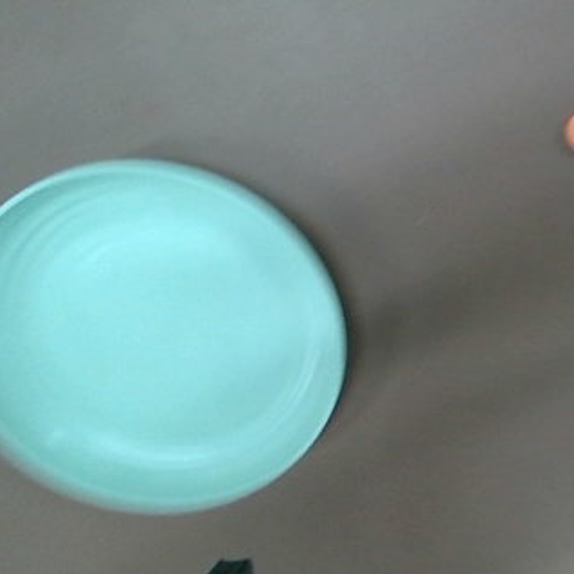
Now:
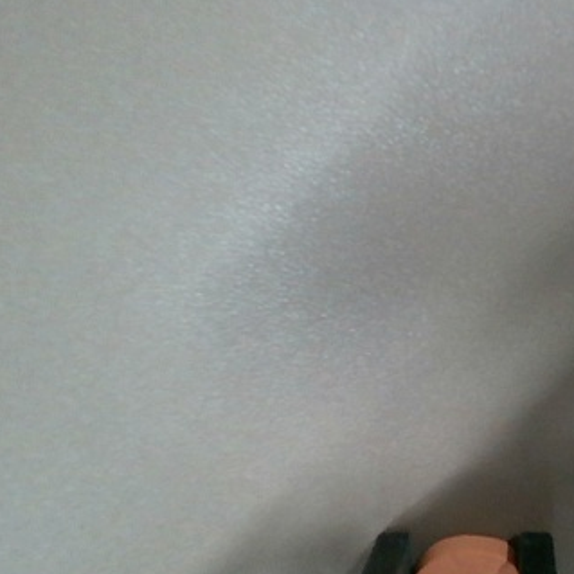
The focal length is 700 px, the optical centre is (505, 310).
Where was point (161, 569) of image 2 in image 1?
[459, 74]
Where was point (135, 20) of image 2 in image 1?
out of view
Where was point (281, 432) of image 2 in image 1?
[525, 35]
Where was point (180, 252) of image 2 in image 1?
out of view
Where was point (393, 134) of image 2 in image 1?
out of view
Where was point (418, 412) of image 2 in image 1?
out of view
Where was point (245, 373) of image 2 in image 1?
[521, 6]
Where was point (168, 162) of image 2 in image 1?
out of view
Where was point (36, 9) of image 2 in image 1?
out of view
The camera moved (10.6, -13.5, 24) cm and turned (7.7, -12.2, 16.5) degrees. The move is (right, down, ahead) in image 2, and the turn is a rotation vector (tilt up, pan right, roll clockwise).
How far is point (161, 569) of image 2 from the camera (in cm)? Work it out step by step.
Same point in image 1: (459, 74)
Lens distortion: small
With the camera's turn undone = (459, 74) rotated by (-7.7, 12.2, -16.5) degrees = (556, 175)
Disparity in x = 556 - 161 = 395 px
Pixels from centre = 556 - 505 = 51 px
Depth = (focal length · move right - pixels from centre · move ahead) / disparity = (700 · 10.6 - 51 · 24) / 395 = (7420 - 1224) / 395 = 6196 / 395 = 15.7 cm
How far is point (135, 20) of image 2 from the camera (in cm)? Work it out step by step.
Same point in image 1: out of view, so can't triangulate
Estimated depth ≈ 14.0 cm
